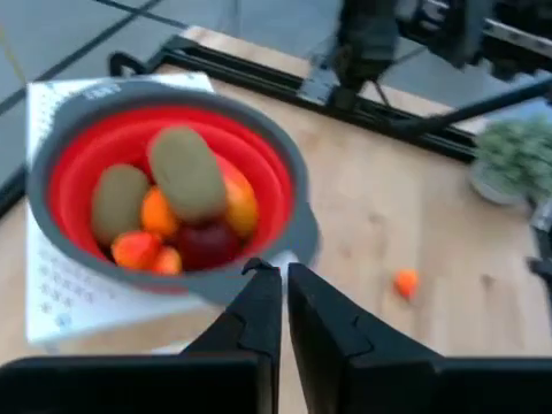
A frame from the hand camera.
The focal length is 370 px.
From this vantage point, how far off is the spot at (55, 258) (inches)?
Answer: 11.4 in
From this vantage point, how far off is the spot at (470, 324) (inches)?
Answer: 19.4 in
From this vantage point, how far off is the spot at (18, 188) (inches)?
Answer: 18.3 in
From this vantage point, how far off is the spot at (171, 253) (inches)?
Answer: 10.6 in
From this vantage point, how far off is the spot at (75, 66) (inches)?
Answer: 80.2 in
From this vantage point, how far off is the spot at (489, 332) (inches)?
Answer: 19.3 in
